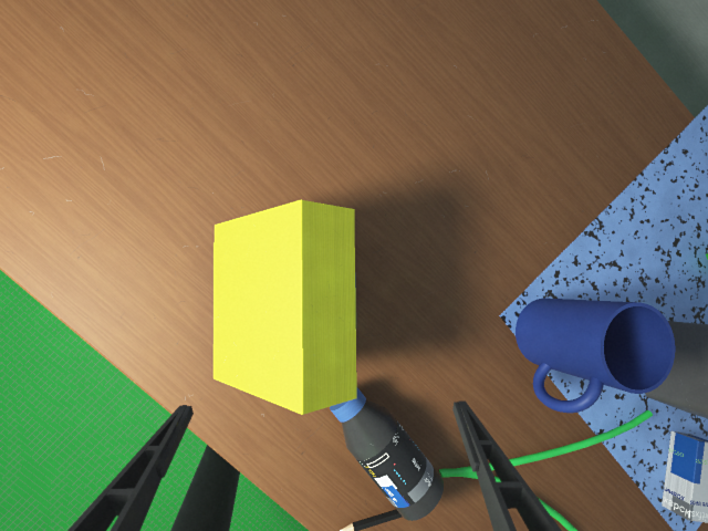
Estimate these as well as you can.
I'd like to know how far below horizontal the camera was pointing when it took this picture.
78°
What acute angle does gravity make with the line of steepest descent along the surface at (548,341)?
0°
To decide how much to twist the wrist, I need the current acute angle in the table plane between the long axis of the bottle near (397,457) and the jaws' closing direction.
52°
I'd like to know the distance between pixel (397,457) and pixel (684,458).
13.2 inches
